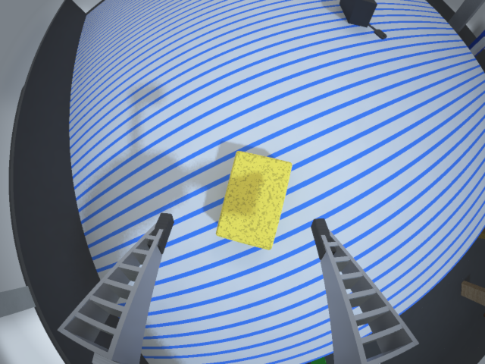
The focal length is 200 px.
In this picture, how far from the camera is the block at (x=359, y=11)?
7.5 inches

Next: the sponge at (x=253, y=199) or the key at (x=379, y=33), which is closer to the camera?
the sponge

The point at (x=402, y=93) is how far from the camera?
7.9 inches

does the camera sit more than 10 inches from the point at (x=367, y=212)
no

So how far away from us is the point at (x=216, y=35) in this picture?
9.9 inches

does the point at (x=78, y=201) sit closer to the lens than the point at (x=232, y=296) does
no

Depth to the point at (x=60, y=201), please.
8.8 inches

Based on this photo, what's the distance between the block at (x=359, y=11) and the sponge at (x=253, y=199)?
13.6 inches

